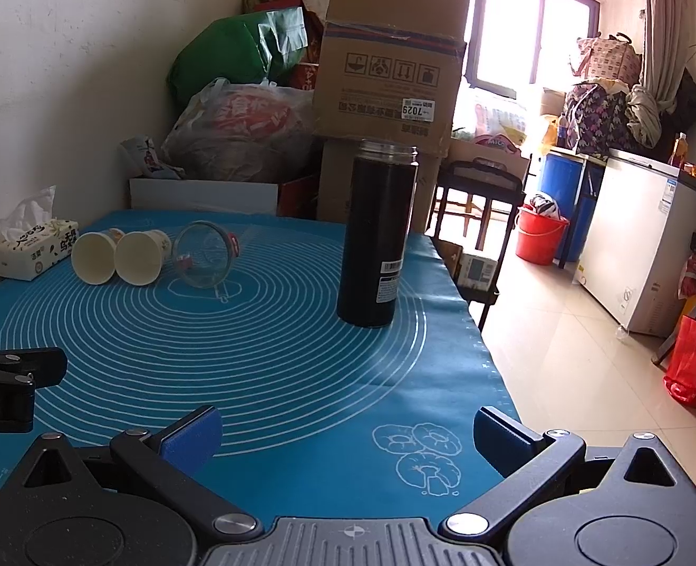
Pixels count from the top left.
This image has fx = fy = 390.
Q: How much distance separates the camera from the tissue box at 36,250 (inches)? Tell me briefly.
A: 16.5 inches, roughly.
Q: how far apart pixel 49,246 and the tall black flask at 380,236
(in inches) Answer in a sentence.
A: My estimate is 18.3 inches.
Q: Quick check: how far is the tissue box at 36,250 from the white freezer at 644,243 (inches)? Tell me briefly.
A: approx 79.9 inches
Q: Check if the white freezer at 644,243 is closer to camera than pixel 552,15.
A: yep
Q: Measure pixel 65,474 to pixel 390,40, straight line. (in inches) Tell me briefly.
A: About 27.9 inches apart.
